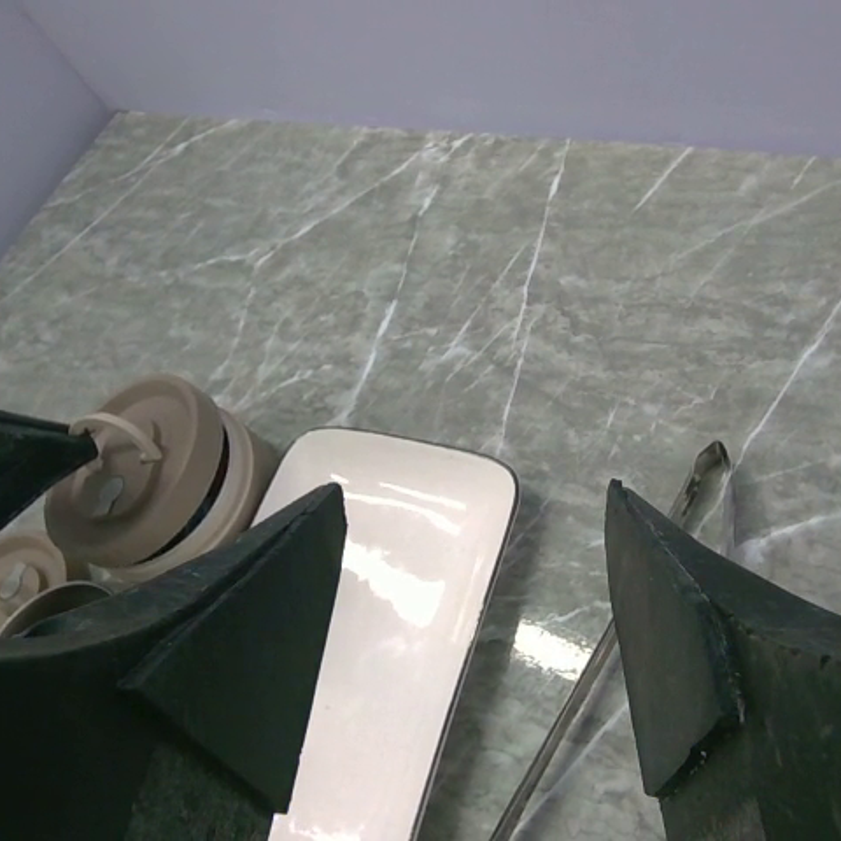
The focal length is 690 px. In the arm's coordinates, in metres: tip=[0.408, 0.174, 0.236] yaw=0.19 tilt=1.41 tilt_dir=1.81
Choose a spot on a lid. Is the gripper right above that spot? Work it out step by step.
Lid: at (114, 515)
Where the gripper would land: (624, 675)
Error right in the image ≈ -0.261 m
Error up in the image ≈ 0.082 m
Image right, in the arm's axes = (cos(yaw), sin(yaw)) = (cos(0.19), sin(0.19)) = (0.982, 0.189)
Image up, in the arm's axes = (-sin(yaw), cos(yaw)) = (-0.189, 0.982)
Move = error right × image right + error up × image up = -0.261 × (0.982, 0.189) + 0.082 × (-0.189, 0.982) = (-0.272, 0.031) m
New position = tip + move = (0.408, 0.174) + (-0.272, 0.031) = (0.136, 0.205) m
Distance to move = √((-0.272)² + 0.031²) = 0.274 m
Lined up (within 0.02 m)? 0.274 ≥ 0.02, so no
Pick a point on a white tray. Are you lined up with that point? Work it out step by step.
White tray: at (430, 507)
Where the gripper would land: (624, 675)
Error right in the image ≈ -0.096 m
Error up in the image ≈ 0.090 m
Image right, in the arm's axes = (cos(yaw), sin(yaw)) = (cos(0.19), sin(0.19)) = (0.982, 0.189)
Image up, in the arm's axes = (-sin(yaw), cos(yaw)) = (-0.189, 0.982)
Move = error right × image right + error up × image up = -0.096 × (0.982, 0.189) + 0.090 × (-0.189, 0.982) = (-0.111, 0.070) m
New position = tip + move = (0.408, 0.174) + (-0.111, 0.070) = (0.297, 0.244) m
Distance to move = √((-0.111)² + 0.070²) = 0.131 m
Lined up (within 0.02 m)? 0.131 ≥ 0.02, so no
